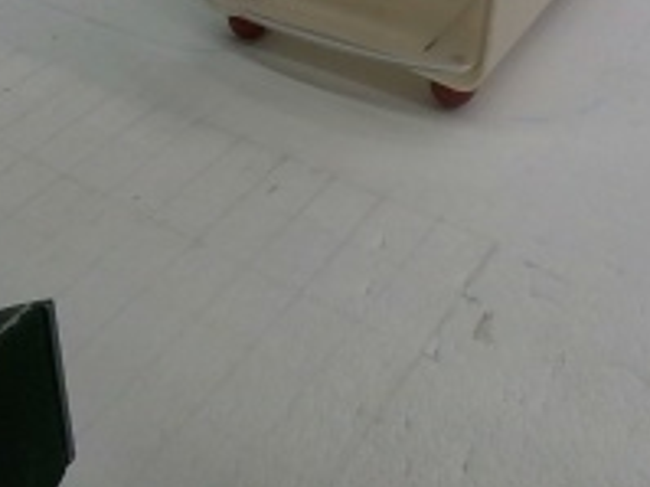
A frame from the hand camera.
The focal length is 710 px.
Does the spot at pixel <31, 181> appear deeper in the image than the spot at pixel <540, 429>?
Yes

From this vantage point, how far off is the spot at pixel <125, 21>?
12.2 in

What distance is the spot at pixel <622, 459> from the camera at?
6.3 in

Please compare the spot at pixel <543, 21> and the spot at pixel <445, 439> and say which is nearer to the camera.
The spot at pixel <445, 439>

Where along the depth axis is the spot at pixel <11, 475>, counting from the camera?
3.0 in

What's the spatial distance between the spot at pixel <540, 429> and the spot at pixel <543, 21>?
8.0 in

